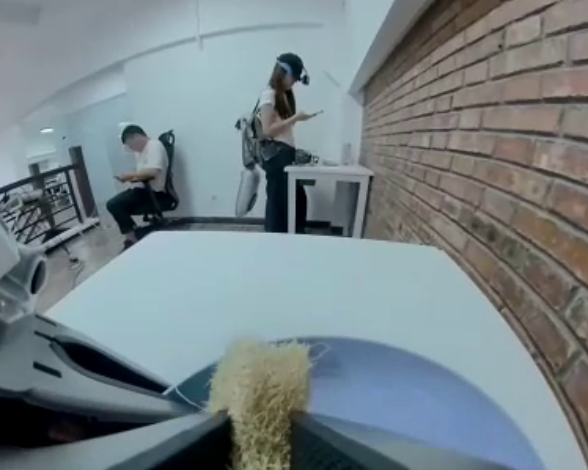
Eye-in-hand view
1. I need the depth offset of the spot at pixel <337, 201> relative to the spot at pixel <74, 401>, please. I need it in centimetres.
Roughly 260.1cm farther from the camera.
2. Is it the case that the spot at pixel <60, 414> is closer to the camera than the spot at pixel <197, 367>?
Yes.
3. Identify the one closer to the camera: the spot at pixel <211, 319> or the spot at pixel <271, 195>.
Should be the spot at pixel <211, 319>.
